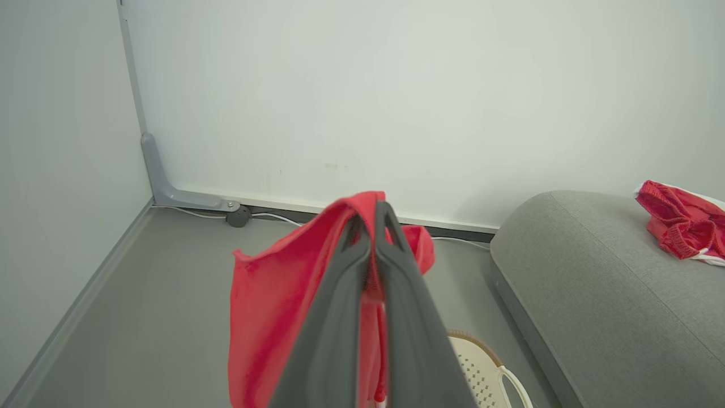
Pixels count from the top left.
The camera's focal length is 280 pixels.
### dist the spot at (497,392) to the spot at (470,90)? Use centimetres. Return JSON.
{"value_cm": 57.4}

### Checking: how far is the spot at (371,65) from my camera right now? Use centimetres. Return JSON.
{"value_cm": 56.6}

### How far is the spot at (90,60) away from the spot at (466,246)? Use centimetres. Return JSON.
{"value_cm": 99.3}

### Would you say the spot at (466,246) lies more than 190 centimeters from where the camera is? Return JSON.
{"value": false}

